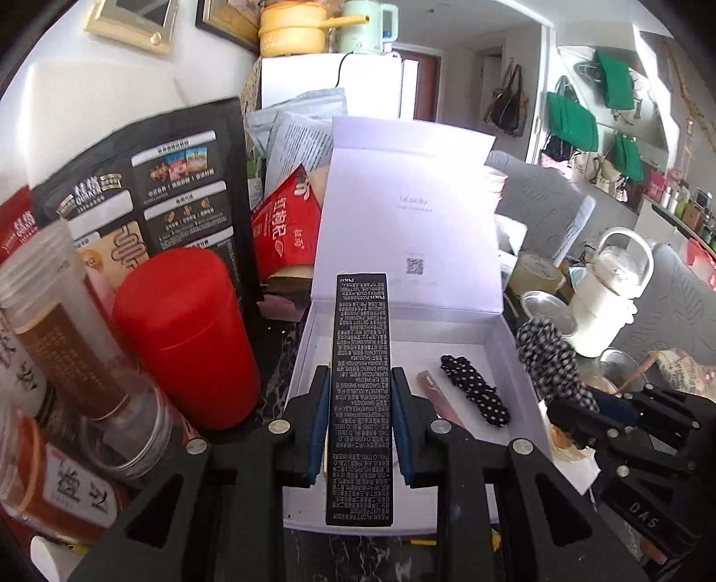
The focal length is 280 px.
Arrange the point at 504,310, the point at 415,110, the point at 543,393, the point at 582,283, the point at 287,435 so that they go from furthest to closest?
the point at 415,110
the point at 504,310
the point at 582,283
the point at 543,393
the point at 287,435

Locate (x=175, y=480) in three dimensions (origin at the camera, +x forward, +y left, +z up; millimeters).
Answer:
(51, 49, -48)

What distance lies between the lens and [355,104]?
2.332 feet

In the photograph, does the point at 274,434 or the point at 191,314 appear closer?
the point at 274,434

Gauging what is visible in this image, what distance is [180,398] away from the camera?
174 mm

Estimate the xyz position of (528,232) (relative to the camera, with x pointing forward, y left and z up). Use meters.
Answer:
(0.589, -0.440, 0.181)

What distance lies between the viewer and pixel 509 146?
5.403ft

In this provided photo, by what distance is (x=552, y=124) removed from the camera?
1107mm

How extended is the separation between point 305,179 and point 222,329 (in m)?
0.24

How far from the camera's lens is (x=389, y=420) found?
0.10 metres

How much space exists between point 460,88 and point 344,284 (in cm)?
344.4

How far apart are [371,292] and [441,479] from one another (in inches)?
3.61

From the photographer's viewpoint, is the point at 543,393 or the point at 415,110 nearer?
the point at 543,393

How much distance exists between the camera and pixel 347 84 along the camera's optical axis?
2.169 feet

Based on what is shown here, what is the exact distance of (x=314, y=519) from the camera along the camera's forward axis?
17.0 centimetres

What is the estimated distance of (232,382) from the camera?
0.675 ft

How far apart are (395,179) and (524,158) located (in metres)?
1.80
